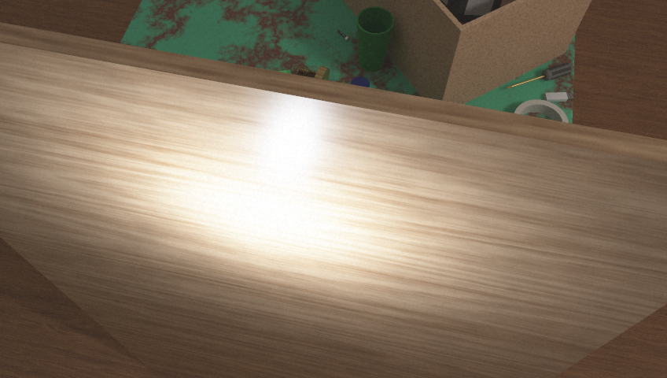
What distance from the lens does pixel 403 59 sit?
44.38 inches

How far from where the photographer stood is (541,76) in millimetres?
1139

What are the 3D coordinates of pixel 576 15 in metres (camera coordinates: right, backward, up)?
(0.430, -1.080, 0.306)

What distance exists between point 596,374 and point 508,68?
1.043 m

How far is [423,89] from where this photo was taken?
3.638 feet

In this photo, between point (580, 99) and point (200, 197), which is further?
point (580, 99)

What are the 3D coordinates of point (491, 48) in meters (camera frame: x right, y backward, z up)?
(0.260, -1.009, 0.232)

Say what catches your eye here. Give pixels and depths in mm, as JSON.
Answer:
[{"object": "USB stick", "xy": [558, 97], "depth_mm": 1120}, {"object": "screwdriver", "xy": [551, 73], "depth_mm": 1133}]

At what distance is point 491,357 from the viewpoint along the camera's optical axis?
947mm

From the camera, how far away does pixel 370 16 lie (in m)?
1.100

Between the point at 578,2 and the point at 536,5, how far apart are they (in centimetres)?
12.1

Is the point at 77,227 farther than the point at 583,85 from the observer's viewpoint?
No

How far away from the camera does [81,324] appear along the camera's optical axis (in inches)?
69.54

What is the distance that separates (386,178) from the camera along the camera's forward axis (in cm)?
54.4

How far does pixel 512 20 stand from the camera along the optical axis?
3.193 ft

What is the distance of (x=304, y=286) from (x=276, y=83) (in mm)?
429

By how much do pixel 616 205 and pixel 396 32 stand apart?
0.678 m

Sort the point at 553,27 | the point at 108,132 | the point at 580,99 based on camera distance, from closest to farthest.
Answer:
the point at 108,132, the point at 553,27, the point at 580,99
